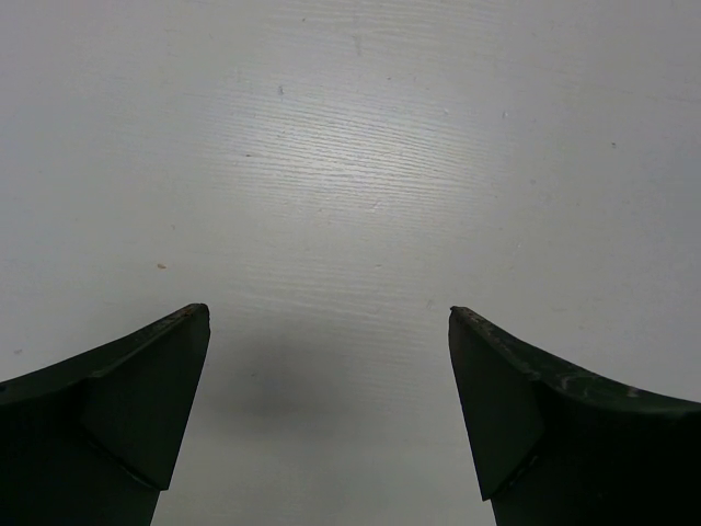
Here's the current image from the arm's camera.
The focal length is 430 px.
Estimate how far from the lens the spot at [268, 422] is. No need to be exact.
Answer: 33 centimetres
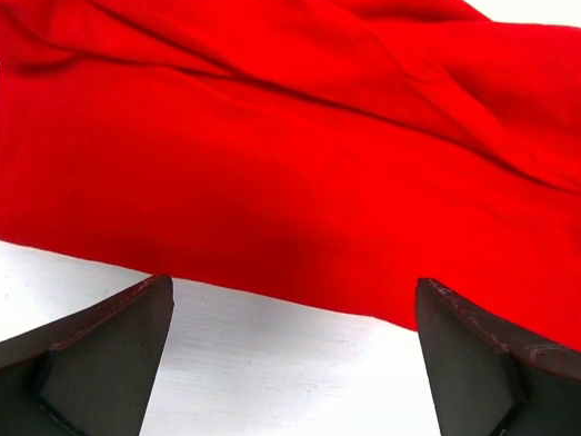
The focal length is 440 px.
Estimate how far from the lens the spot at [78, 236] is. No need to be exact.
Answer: 23 centimetres
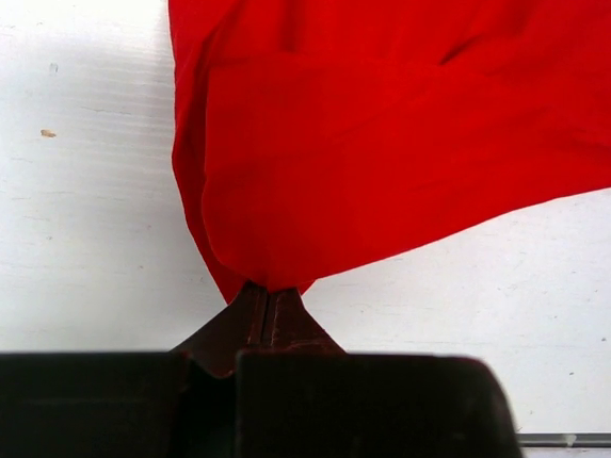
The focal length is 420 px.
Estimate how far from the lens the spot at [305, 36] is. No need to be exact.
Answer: 18 centimetres
